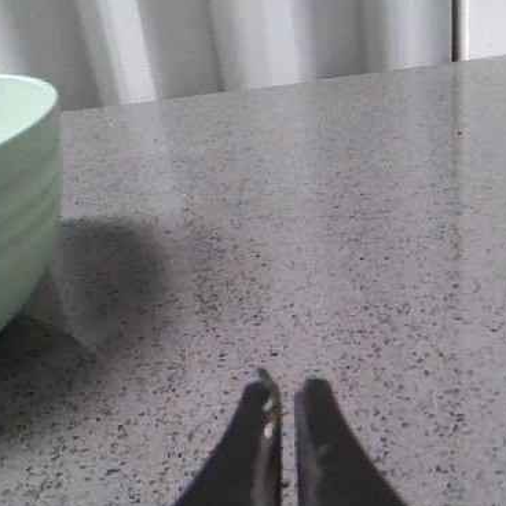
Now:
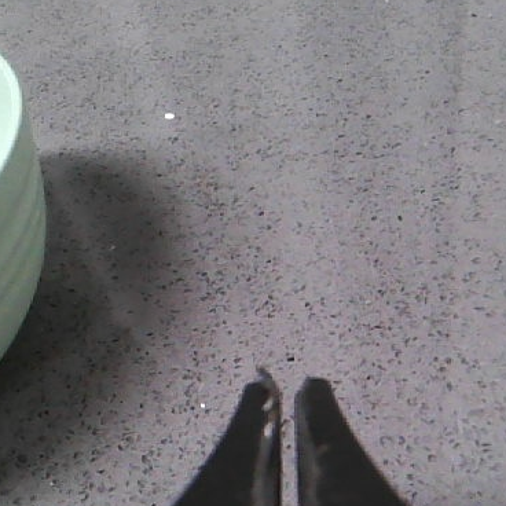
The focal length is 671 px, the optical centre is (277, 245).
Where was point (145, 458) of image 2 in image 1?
[121, 427]
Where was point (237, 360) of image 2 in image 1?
[222, 356]
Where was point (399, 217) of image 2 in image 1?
[385, 258]
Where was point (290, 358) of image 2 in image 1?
[274, 353]
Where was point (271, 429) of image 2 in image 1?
on the gripper
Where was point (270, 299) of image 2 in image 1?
[259, 312]
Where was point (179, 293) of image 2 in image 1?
[174, 309]
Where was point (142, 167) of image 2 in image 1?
[153, 227]
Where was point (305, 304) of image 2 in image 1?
[292, 316]
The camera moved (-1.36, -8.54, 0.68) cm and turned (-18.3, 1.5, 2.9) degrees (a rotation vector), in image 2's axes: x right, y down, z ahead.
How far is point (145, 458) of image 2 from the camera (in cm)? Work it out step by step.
Match in image 1: (121, 427)
Lens distortion: small
With the camera's turn undone = (121, 427) rotated by (18.3, -1.5, -2.9) degrees = (112, 217)
Disparity in y = 217 - 458 = -241 px
Pixels from centre = 217 - 245 = -28 px
Depth = (focal length * move down - pixels from centre * move ahead) / disparity = (671 * (-8.54) - (-28) * 0.68) / (-241) = (-5730.34 - (-19.04)) / (-241) = -5711.3 / (-241) = 23.7 cm
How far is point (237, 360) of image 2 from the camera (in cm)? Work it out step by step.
Match in image 1: (222, 356)
Lens distortion: small
With the camera's turn undone = (222, 356) rotated by (18.3, -1.5, -2.9) degrees = (204, 143)
Disparity in y = 143 - 360 = -217 px
Pixels from centre = 143 - 245 = -102 px
Depth = (focal length * move down - pixels from centre * move ahead) / disparity = (671 * (-8.54) - (-102) * 0.68) / (-217) = (-5730.34 - (-69.36)) / (-217) = -5660.98 / (-217) = 26.1 cm
